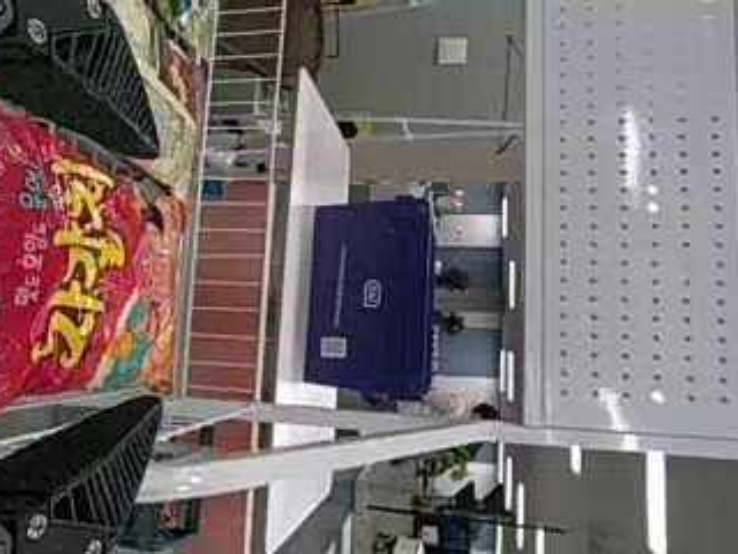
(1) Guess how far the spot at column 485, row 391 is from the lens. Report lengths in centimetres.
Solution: about 951.7 centimetres
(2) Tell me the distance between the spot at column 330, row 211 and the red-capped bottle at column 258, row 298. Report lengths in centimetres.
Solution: no red-capped bottle in this image
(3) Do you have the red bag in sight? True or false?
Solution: true
